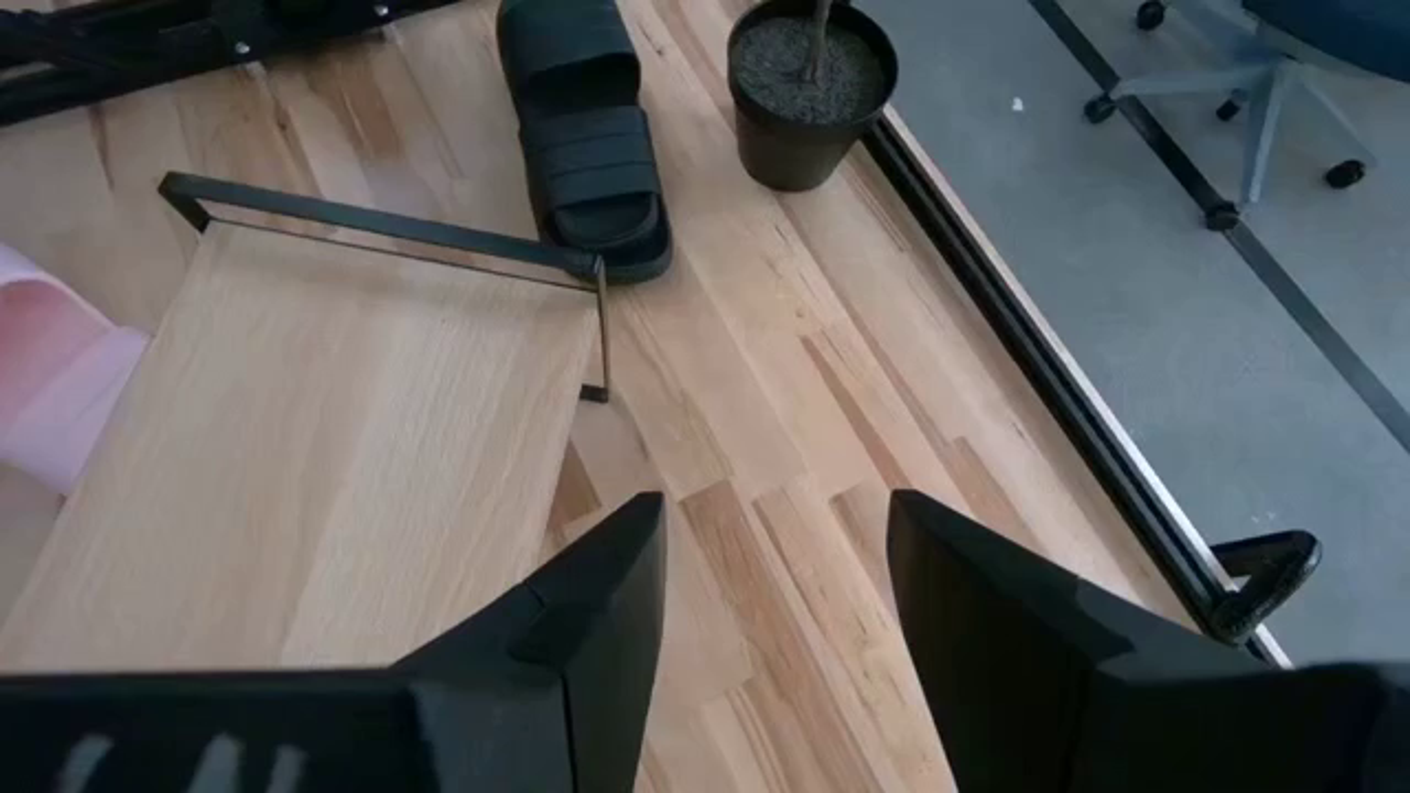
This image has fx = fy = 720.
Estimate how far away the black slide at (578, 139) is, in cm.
50.9
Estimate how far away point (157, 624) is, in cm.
28.4
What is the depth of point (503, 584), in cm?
30.5
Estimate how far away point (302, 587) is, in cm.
29.6
